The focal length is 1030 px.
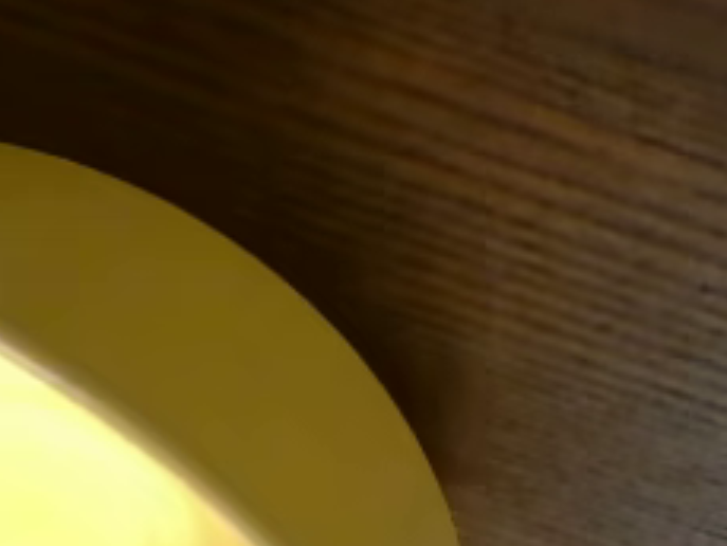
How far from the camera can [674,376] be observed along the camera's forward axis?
0.319 feet

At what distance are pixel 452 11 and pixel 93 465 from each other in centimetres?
6.2

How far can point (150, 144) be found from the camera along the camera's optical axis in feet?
0.33

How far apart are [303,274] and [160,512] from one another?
1.30 inches

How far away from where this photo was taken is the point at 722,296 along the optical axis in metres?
0.09

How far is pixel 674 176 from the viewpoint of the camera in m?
0.09

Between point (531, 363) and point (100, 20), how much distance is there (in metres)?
0.05

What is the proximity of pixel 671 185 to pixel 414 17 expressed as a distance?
27 mm

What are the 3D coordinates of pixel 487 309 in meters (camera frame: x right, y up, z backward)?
(0.012, -0.004, -0.099)

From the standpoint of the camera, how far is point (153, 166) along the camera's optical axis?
101mm

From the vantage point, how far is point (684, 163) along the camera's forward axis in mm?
89

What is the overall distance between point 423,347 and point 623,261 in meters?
0.02

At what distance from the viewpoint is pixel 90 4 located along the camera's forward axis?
96 millimetres

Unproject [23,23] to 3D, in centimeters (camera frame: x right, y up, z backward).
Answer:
(-3.0, 2.2, -9.8)

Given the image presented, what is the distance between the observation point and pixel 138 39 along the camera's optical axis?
0.10 m

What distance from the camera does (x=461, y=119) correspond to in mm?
92

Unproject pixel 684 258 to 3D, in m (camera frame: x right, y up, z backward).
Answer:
(0.030, 0.001, -0.093)

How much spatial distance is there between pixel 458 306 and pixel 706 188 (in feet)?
0.09
